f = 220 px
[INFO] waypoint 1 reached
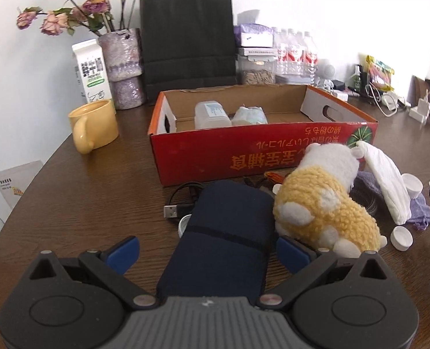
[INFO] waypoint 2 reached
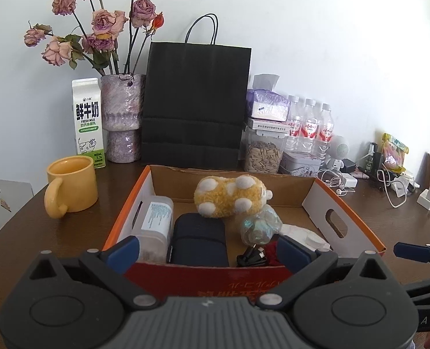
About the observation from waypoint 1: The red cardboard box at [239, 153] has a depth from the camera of 247mm.
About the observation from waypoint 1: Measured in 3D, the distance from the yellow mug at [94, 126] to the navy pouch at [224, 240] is 330mm.
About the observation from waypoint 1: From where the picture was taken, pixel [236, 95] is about 430mm away.
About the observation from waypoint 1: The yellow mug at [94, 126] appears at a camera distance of 347mm.
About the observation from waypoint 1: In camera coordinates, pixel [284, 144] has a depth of 249mm.
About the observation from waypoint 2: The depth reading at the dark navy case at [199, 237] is 267mm.
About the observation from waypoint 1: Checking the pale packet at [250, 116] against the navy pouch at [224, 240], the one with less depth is the navy pouch.
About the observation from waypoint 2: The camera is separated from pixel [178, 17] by 503mm.
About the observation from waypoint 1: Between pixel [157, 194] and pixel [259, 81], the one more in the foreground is pixel [157, 194].
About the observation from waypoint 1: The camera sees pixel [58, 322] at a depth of 36mm.
